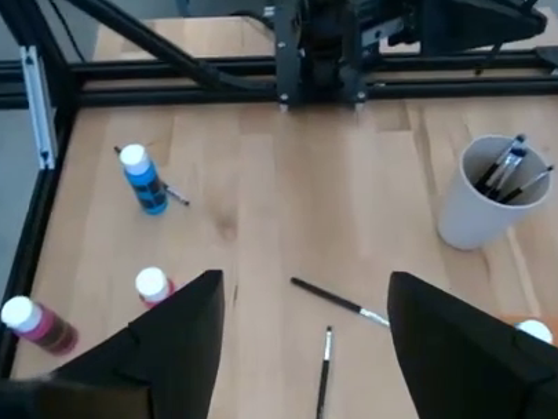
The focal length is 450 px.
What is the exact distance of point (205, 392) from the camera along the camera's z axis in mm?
87

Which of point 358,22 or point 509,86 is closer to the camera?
point 358,22

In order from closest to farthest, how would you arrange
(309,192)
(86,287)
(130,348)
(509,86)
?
(130,348)
(86,287)
(309,192)
(509,86)

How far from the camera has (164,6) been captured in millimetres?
2036

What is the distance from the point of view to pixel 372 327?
47.8 cm

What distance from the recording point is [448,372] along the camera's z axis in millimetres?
78

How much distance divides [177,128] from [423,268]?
0.370 meters

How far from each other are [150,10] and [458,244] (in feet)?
6.367

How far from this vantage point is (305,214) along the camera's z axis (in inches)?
21.58

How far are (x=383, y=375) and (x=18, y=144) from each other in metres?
1.677

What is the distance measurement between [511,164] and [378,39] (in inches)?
8.37

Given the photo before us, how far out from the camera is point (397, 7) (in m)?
0.338

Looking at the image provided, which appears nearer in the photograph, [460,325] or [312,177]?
[460,325]

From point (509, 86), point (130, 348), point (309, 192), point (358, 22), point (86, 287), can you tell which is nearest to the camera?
point (130, 348)

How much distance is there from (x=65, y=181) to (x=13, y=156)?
4.200 ft

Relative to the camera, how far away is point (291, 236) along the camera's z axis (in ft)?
1.751

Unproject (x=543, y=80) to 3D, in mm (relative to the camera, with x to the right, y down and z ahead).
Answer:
(376, -183, 641)

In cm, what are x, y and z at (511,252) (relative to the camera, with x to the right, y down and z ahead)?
(27.1, 5.0, 52.3)

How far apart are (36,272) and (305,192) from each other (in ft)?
1.093

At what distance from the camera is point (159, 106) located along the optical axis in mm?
638

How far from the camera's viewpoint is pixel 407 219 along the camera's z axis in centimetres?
54.5

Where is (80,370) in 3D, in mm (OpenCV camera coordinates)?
(-27, 22, 60)

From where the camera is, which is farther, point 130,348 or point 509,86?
point 509,86
